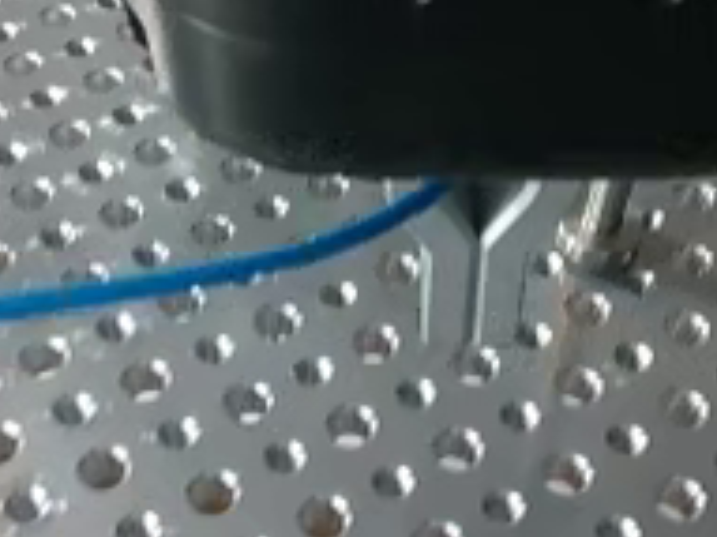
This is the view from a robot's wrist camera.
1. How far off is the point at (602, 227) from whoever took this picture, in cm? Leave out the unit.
23.4
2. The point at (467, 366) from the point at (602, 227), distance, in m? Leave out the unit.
0.042
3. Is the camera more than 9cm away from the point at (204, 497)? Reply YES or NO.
YES
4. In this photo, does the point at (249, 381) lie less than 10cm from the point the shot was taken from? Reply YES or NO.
NO
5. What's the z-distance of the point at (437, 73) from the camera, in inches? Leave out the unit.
3.3
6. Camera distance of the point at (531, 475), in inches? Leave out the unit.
8.1
